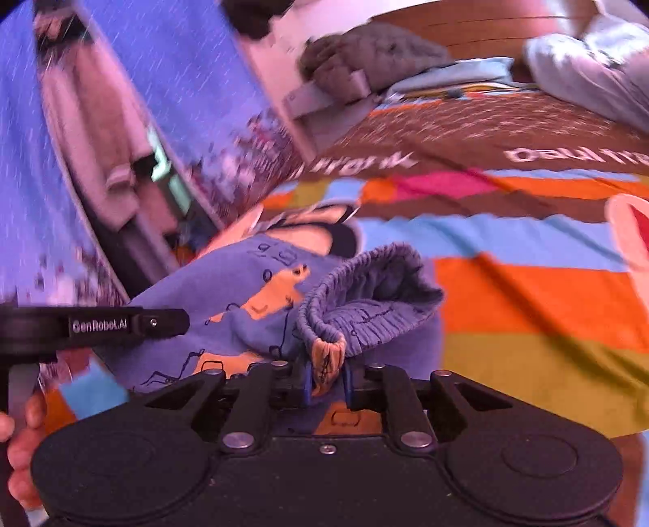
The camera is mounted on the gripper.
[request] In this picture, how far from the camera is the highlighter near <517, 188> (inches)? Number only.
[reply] Not in frame.
[request] What is the depth value of the point at <241, 177> (inches)? Number only.
[reply] 39.0
